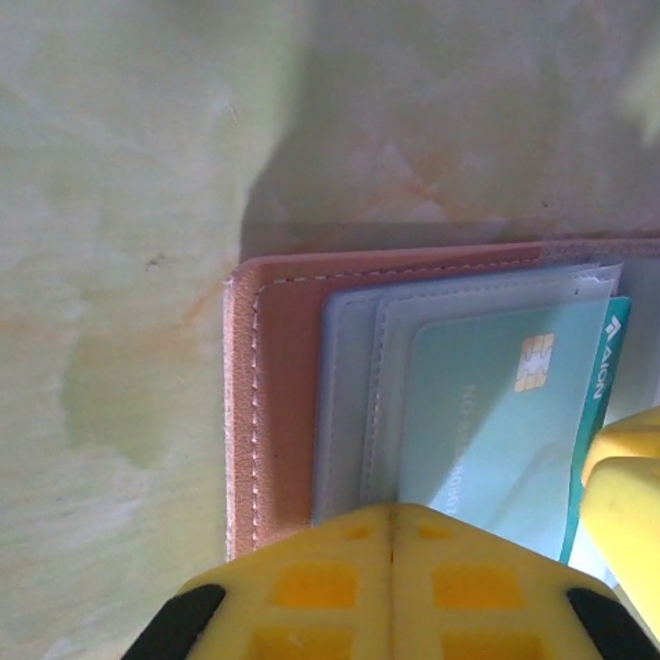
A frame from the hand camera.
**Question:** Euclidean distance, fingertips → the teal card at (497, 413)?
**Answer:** 2.4 cm

